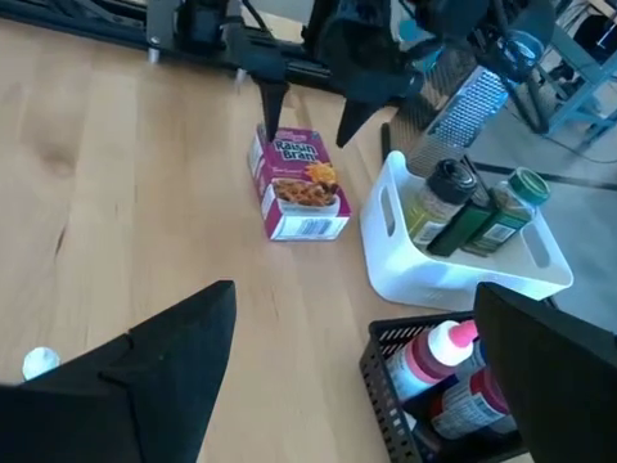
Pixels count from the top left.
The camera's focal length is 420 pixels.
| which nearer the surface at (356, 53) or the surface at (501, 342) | the surface at (501, 342) |
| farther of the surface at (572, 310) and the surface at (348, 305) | the surface at (572, 310) |
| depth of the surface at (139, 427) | 2.4 in |
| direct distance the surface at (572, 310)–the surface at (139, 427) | 89.5 in |
